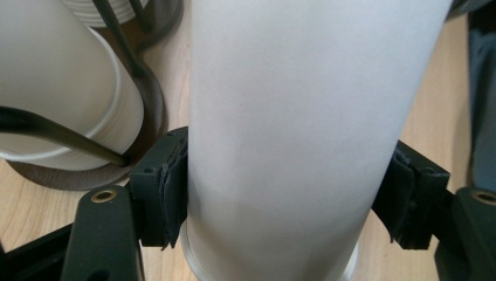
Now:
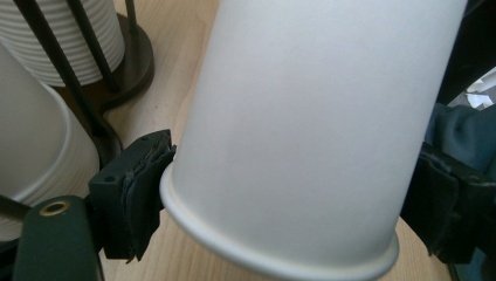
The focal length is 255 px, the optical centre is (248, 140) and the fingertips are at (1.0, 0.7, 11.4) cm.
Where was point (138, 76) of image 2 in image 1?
[169, 14]
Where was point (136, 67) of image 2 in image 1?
[165, 3]
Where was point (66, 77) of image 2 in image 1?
[111, 25]
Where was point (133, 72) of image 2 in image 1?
[163, 9]
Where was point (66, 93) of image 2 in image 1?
[107, 34]
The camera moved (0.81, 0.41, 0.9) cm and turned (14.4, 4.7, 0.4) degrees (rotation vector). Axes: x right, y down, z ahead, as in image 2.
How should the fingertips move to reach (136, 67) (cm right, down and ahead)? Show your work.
Same point in image 1: (165, 3)
Lens distortion: small
Corrected for the turn = (165, 3) rotated by (-14.4, -4.7, -0.4) degrees = (150, 75)
Parallax in x = 150 - 136 = 14 px
Pixels from centre = 150 - 248 = -98 px
Depth = (focal length * move right - pixels from centre * move ahead) / parallax = (255 * 0.81 - (-98) * 0.9) / 14 = (206.55 - (-88.2)) / 14 = 294.75 / 14 = 21.1 cm
Right of the camera = (x - centre x) * depth / focal length = (136 - 248) * 21.1 / 255 = -9.3 cm
Down from the camera = (y - centre y) * depth / focal length = (67 - 140) * 21.1 / 255 = -6.0 cm
Offset = (right, down, depth) - fingertips = (-9.3, -6.0, 21.1) - (1.0, 0.7, 11.4) = (-10.3, -6.7, 9.7) cm
Between the fingers? no
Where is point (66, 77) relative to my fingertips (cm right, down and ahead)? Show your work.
Same point in image 1: (111, 25)
Lens distortion: small
Corrected for the turn = (111, 25) rotated by (-14.4, -4.7, -0.4) degrees = (94, 93)
Parallax in x = 94 - 66 = 28 px
Pixels from centre = 94 - 248 = -154 px
Depth = (focal length * move right - pixels from centre * move ahead) / parallax = (255 * 0.81 - (-154) * 0.9) / 28 = (206.55 - (-138.6)) / 28 = 345.15 / 28 = 12.3 cm
Right of the camera: about -8.9 cm
Down from the camera: about -3.1 cm
Offset = (right, down, depth) - fingertips = (-8.9, -3.1, 12.3) - (1.0, 0.7, 11.4) = (-9.9, -3.8, 0.9) cm
Between the fingers? no
